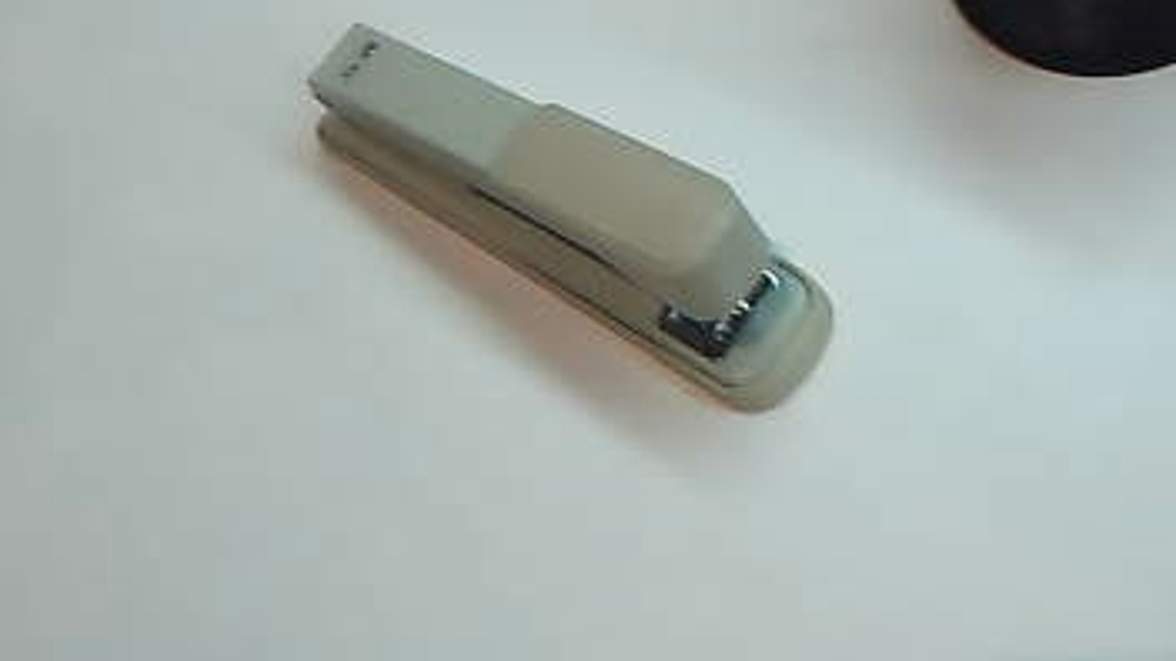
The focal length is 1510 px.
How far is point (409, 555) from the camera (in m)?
0.38
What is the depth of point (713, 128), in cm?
41.8
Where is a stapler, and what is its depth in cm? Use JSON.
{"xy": [606, 218], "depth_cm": 34.7}
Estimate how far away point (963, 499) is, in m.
0.35
